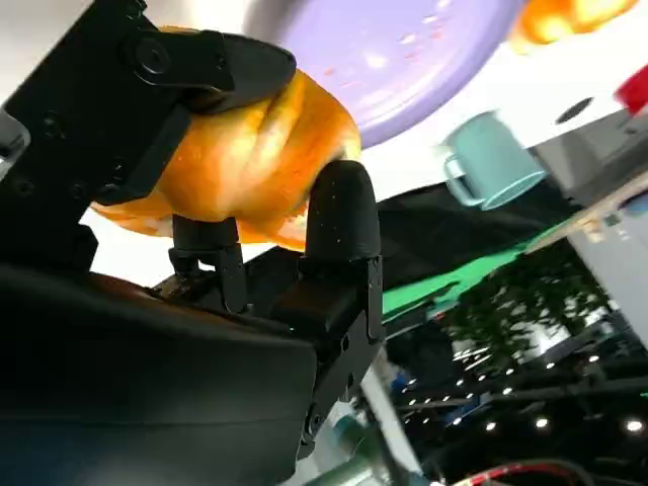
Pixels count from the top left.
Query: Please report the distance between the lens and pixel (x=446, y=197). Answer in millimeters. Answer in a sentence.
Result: The z-distance from the camera to pixel (x=446, y=197) is 826 millimeters.
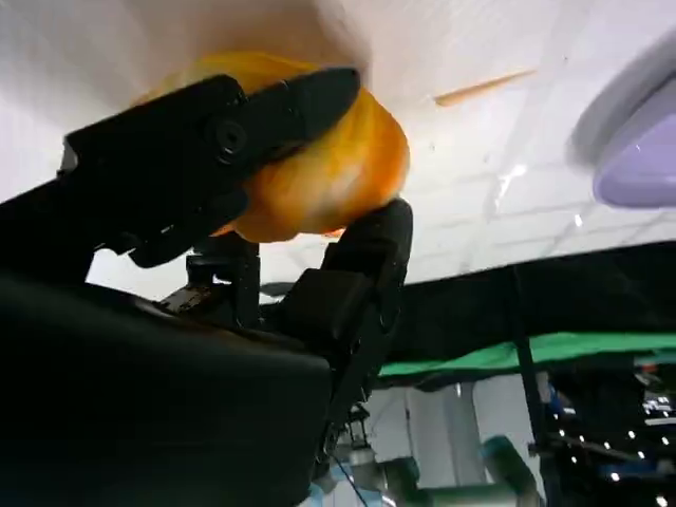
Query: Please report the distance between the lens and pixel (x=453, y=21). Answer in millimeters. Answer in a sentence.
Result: The z-distance from the camera to pixel (x=453, y=21) is 157 millimeters.
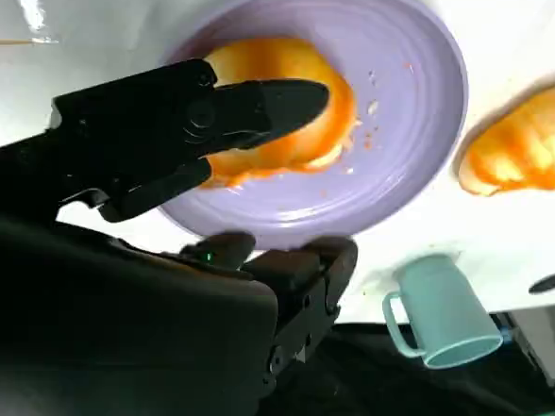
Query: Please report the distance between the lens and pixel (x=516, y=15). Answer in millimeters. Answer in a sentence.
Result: The z-distance from the camera to pixel (x=516, y=15) is 201 millimeters.
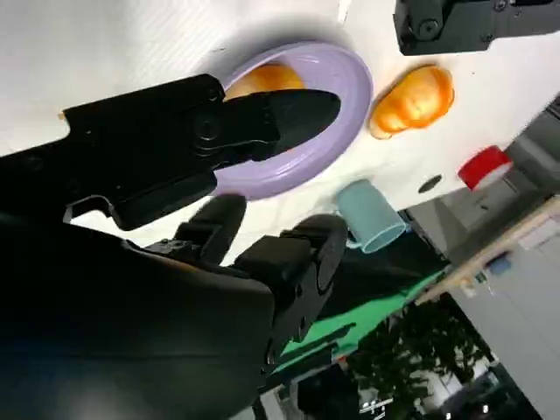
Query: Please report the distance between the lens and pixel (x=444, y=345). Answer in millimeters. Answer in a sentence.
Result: The z-distance from the camera to pixel (x=444, y=345) is 1927 millimeters.
